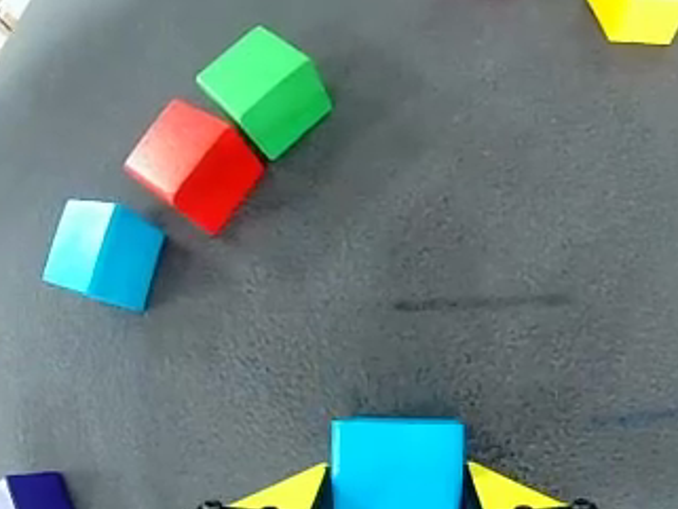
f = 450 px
### Work out how far point 349,51 is from the camera's viewpoint. [m]
0.166 metres

### Depth to point 294,172, please. [m]
0.153 metres

### Work out how much farther point 529,142 lies from the camera than the blue cube at 398,484 does. [m]
0.052 metres

